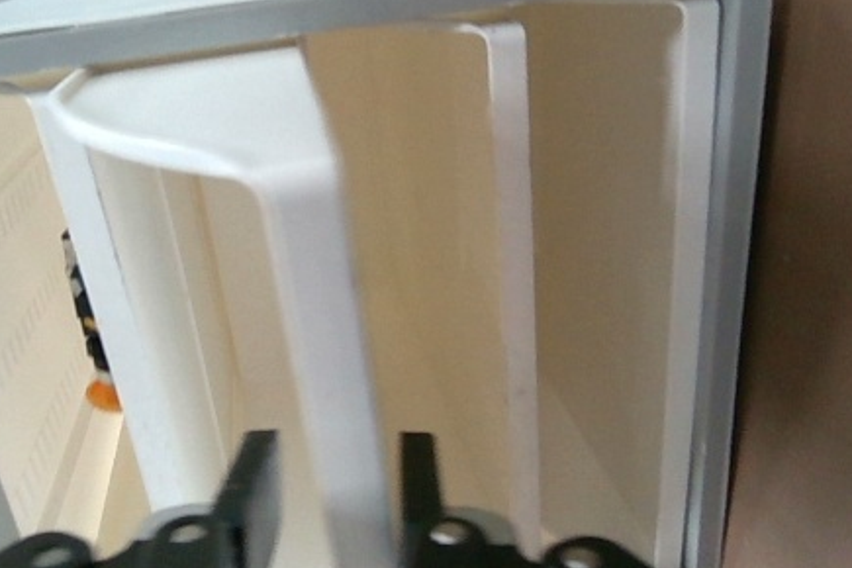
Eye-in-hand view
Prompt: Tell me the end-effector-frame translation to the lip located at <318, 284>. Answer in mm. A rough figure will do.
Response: left by 1 mm; up by 52 mm; back by 25 mm

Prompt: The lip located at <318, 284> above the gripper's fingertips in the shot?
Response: yes

